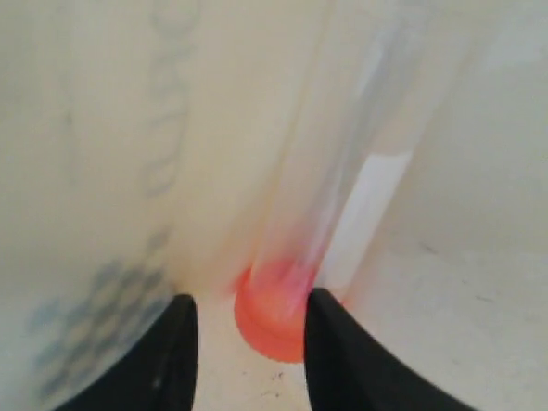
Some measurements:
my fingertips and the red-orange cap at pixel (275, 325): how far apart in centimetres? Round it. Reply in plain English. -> Close to 3 centimeters.
